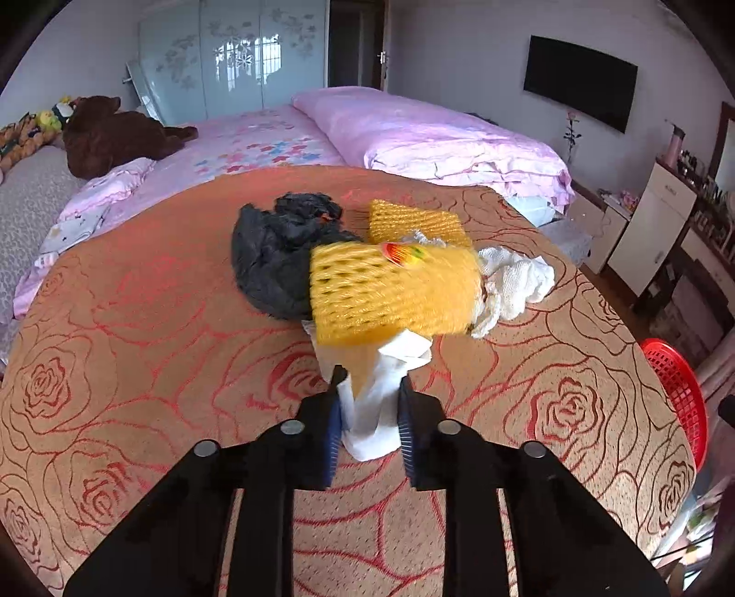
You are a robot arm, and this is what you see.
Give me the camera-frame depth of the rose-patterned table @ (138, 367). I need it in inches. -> 5.0
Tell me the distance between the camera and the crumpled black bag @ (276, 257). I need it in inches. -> 5.3
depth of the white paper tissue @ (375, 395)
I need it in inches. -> 4.1
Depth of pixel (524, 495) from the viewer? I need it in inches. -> 2.0
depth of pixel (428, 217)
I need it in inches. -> 8.7
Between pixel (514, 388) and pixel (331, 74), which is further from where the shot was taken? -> pixel (331, 74)
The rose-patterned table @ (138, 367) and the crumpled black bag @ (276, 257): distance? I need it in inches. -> 4.4
